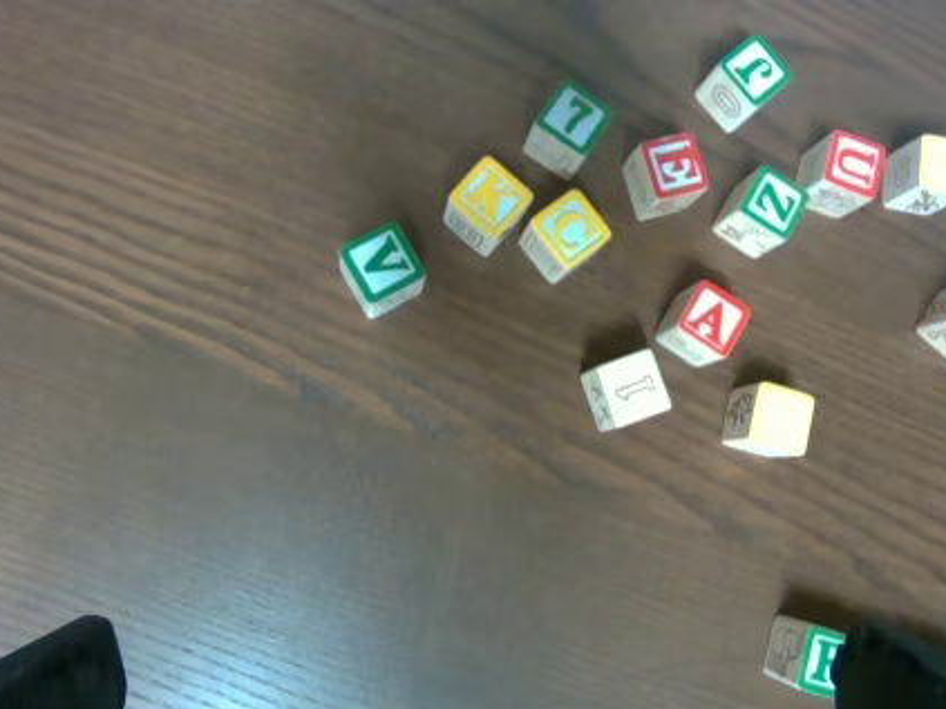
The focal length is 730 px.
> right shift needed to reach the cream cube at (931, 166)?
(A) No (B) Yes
(B) Yes
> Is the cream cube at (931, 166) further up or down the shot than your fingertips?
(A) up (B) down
(A) up
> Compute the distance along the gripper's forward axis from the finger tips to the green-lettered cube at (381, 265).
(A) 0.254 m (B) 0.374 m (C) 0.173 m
(A) 0.254 m
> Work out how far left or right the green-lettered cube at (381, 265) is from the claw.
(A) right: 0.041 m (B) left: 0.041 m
(B) left: 0.041 m
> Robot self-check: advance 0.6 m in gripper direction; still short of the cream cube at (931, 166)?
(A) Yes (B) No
(B) No
